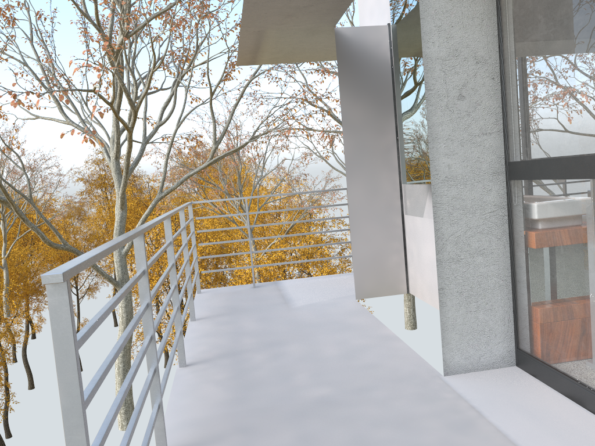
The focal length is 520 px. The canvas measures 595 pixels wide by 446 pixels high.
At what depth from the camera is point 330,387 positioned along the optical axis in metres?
2.67

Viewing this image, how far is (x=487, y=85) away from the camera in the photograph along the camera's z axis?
2615mm

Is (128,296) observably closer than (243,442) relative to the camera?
No

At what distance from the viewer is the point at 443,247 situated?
264cm

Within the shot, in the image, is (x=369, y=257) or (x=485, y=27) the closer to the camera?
(x=485, y=27)

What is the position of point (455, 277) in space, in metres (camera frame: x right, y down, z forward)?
(0.82, 0.31, 2.66)

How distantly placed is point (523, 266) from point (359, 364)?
1.07 meters

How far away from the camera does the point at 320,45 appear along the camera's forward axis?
4.82 metres

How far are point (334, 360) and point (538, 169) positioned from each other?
155 cm

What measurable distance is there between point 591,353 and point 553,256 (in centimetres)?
40

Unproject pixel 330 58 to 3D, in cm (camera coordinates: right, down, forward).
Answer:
(34, -167, 541)

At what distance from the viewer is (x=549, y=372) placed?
2.45m

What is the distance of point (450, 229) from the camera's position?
2.64m

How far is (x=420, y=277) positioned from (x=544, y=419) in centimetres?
212

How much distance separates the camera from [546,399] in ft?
7.64

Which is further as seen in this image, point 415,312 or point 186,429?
point 415,312

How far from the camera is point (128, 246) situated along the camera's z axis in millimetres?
15564

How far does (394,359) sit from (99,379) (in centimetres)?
207

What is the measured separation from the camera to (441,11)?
2.56m

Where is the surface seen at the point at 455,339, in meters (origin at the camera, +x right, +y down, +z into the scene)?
(0.82, 0.63, 2.68)

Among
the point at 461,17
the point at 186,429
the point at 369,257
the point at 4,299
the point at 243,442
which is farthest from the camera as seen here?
the point at 4,299

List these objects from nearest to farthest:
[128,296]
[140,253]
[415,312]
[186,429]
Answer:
[140,253]
[186,429]
[128,296]
[415,312]

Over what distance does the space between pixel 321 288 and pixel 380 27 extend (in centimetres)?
245
